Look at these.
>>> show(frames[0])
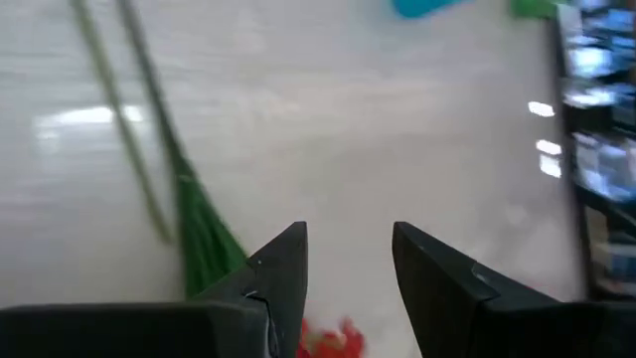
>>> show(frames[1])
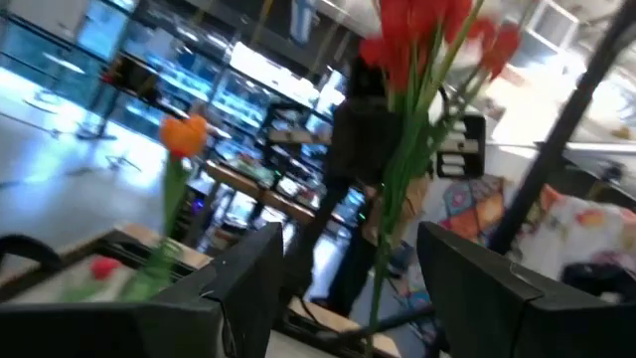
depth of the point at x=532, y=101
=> ~4047 mm
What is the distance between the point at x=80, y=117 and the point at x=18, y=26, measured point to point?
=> ~1339 mm
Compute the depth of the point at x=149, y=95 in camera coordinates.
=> ~3716 mm
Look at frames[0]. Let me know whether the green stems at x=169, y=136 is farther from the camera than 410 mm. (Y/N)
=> N
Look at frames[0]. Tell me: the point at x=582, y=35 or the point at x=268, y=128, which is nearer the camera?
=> The point at x=268, y=128
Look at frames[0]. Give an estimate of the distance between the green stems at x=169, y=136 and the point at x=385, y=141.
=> ~198 mm
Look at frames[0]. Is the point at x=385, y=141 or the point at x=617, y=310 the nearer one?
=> The point at x=617, y=310
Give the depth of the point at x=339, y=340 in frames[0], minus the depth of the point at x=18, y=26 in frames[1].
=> -3768 mm
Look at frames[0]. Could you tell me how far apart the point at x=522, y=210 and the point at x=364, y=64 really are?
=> ~395 mm
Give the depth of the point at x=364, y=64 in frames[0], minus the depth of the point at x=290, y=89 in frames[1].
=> -4474 mm
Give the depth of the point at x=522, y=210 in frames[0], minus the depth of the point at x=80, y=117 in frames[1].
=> -3607 mm
